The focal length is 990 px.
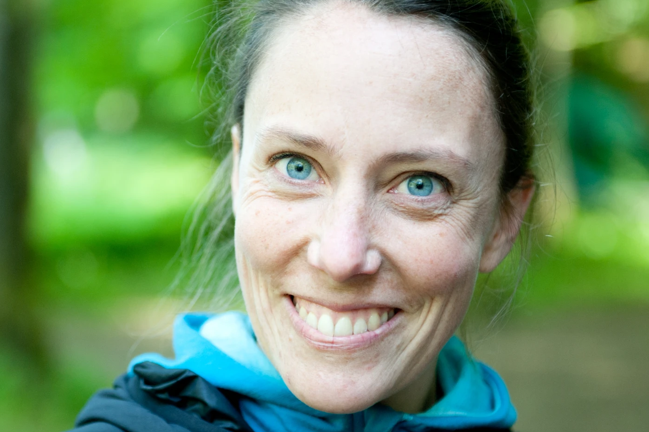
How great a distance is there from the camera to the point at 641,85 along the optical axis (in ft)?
83.6

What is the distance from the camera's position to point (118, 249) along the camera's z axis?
1620cm

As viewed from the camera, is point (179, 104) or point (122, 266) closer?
point (122, 266)

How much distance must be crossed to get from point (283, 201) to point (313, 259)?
4.8 inches

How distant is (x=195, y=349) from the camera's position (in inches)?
67.5

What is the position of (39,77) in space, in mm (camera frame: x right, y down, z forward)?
(-2285, -1116, 7835)

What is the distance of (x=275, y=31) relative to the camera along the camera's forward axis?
70.1 inches

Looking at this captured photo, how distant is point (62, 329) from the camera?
11.2m

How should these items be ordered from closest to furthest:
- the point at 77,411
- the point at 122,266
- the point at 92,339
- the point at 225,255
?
the point at 225,255 → the point at 77,411 → the point at 92,339 → the point at 122,266

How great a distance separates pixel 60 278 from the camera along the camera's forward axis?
1399 cm

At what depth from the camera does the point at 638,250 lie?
57.3 ft

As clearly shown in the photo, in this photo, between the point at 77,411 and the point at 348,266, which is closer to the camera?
the point at 348,266

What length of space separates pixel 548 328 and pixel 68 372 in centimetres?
645

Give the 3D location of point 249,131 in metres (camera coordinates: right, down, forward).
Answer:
(-0.13, -0.15, 1.77)

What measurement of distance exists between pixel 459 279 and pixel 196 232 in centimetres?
77

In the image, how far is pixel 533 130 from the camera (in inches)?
78.8

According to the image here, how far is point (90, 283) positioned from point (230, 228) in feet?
39.8

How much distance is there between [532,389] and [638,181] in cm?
1510

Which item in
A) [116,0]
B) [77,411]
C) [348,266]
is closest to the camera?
[348,266]

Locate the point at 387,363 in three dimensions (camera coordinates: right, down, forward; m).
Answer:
(0.10, 0.25, 1.67)

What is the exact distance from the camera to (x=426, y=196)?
5.51ft

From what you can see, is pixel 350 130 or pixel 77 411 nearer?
pixel 350 130

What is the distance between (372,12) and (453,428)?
2.40ft
